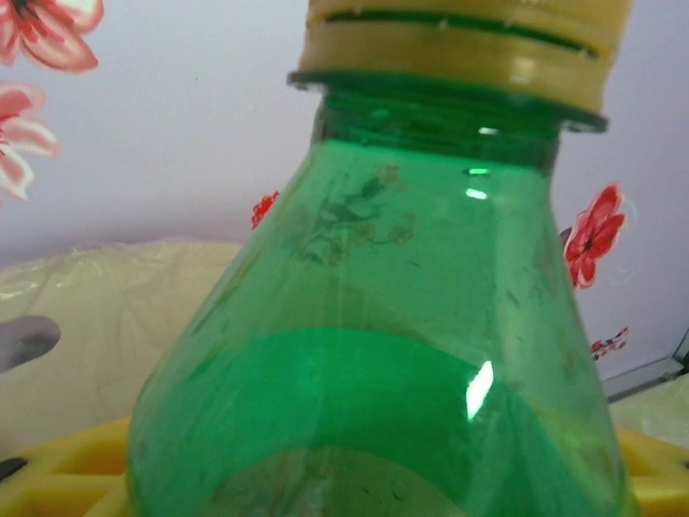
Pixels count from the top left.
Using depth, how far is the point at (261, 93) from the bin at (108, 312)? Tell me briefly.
14.7 centimeters
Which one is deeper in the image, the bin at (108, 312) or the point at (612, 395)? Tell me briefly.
The point at (612, 395) is further away.
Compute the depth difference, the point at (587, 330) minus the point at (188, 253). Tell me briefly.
25.6 centimeters farther.
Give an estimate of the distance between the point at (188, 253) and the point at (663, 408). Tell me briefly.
That's roughly 57.8 centimeters.
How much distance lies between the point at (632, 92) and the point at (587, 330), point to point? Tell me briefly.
About 26.8 centimeters.
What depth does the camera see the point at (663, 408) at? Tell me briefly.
I'd estimate 50.8 centimeters.
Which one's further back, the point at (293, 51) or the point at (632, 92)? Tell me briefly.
The point at (632, 92) is the more distant one.
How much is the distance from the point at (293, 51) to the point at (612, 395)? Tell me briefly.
~55.3 centimeters
